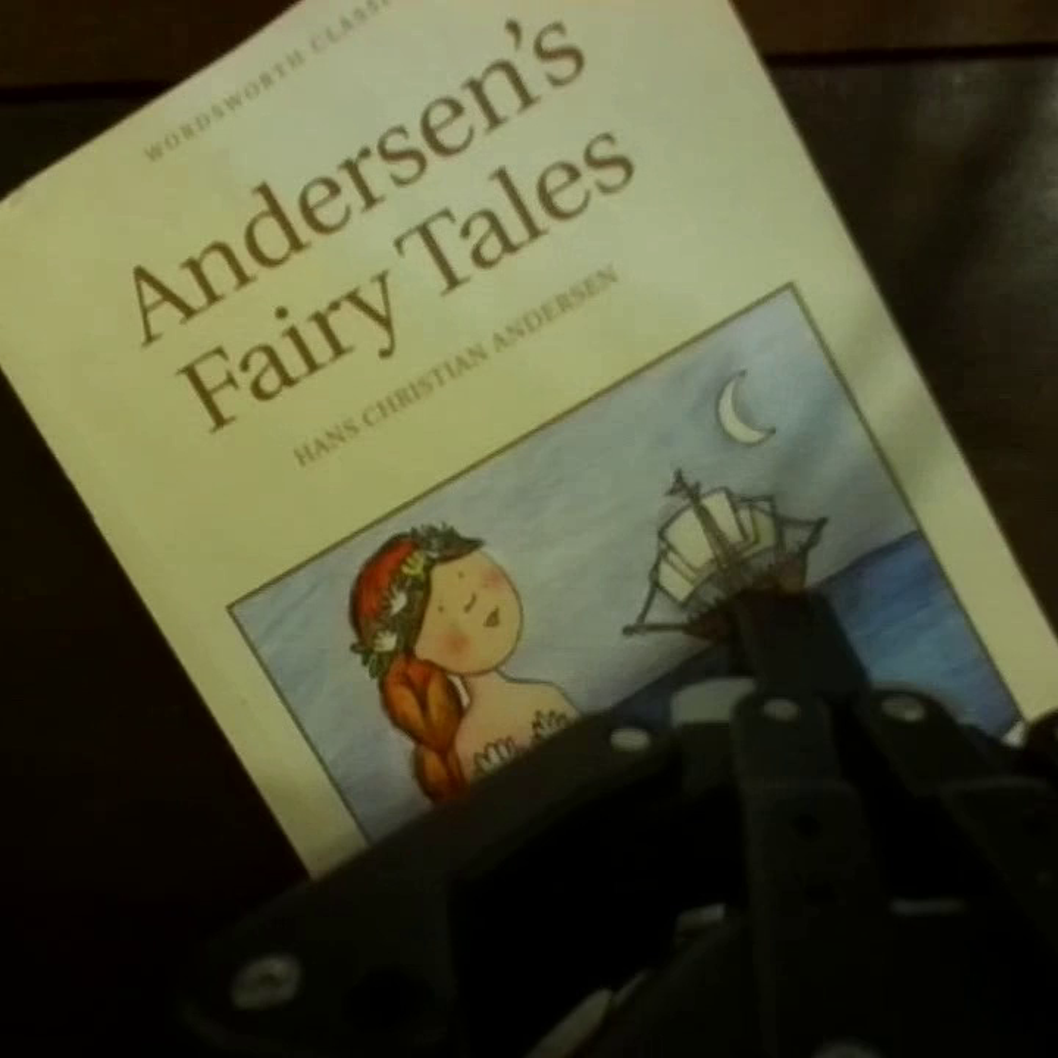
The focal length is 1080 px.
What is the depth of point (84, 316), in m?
0.187
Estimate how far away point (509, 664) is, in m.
0.187
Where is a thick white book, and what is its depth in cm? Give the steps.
Position in the image: (434, 321)
Endpoints: (161, 627), (861, 267)
Size in the image = √((861 - 161)² + (627 - 267)²) = 787 px
True size ≈ 13.6 cm
Distance = focal length · true size / size in the image = 1080 · 13.6 / 787 = 18.7 cm
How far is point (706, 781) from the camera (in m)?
0.117
